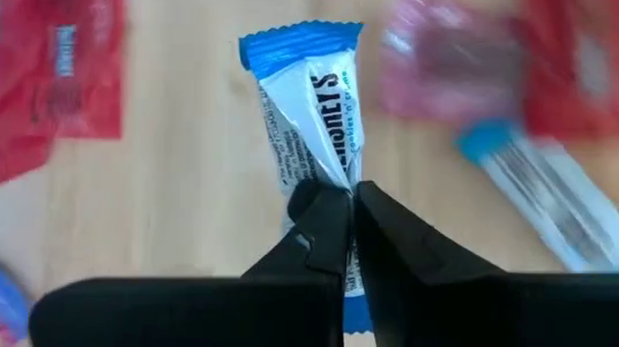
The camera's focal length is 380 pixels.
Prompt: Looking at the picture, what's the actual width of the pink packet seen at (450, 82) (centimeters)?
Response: Around 5.8 centimetres

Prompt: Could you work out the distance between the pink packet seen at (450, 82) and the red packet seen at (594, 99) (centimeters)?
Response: Around 5.5 centimetres

